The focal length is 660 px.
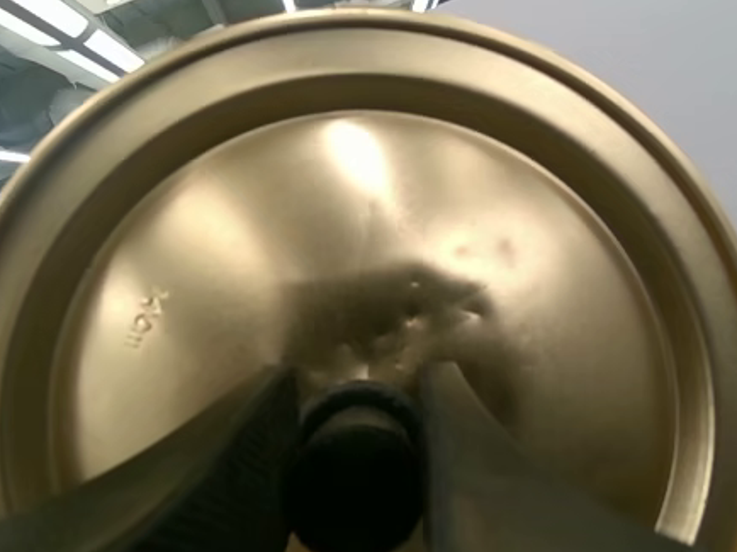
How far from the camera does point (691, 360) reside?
0.147 meters

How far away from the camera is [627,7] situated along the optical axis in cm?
39.8

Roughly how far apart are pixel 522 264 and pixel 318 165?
0.172ft

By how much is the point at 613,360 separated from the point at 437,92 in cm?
7.5

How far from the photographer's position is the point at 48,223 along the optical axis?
0.152 meters

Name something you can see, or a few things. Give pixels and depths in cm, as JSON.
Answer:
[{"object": "lid", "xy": [357, 225], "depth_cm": 15.2}]

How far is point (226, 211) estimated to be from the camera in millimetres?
155

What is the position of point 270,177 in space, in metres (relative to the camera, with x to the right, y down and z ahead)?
(-0.022, -0.023, 0.154)

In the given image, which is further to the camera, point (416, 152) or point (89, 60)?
point (89, 60)

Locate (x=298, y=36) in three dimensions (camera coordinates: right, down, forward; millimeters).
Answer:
(-16, -55, 150)

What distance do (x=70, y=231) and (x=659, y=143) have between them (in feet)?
0.440

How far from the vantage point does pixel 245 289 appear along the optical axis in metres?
0.154

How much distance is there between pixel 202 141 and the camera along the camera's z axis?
6.09 inches

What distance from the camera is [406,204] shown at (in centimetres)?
15.2

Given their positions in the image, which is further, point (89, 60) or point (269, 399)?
point (89, 60)

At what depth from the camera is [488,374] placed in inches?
5.98

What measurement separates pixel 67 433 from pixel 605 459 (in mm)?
124

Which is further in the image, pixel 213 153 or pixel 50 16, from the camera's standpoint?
pixel 50 16
